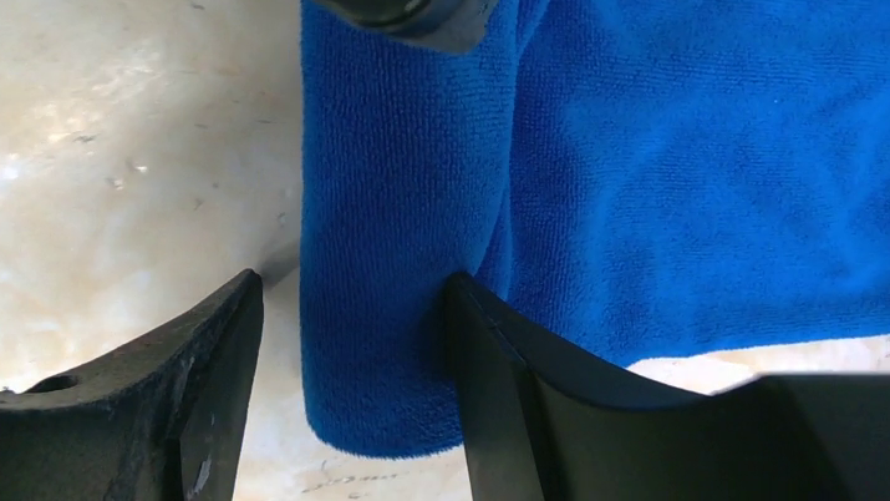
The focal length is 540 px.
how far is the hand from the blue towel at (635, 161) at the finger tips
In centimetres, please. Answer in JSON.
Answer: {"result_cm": 8.8}
